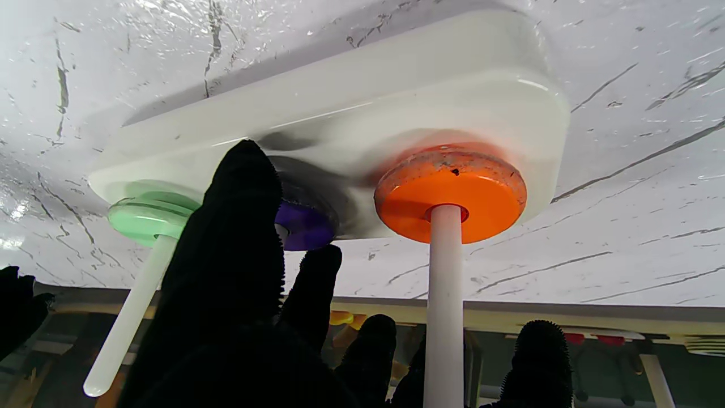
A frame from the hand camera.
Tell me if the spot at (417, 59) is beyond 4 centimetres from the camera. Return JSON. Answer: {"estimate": true}
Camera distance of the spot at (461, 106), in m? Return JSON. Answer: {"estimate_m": 0.083}
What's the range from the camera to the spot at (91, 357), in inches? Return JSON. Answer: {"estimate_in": 28.6}
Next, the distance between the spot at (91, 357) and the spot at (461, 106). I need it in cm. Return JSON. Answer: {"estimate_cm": 98.6}
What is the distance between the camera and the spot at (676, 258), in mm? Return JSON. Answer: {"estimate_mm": 201}
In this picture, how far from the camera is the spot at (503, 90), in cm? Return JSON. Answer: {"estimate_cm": 7.8}
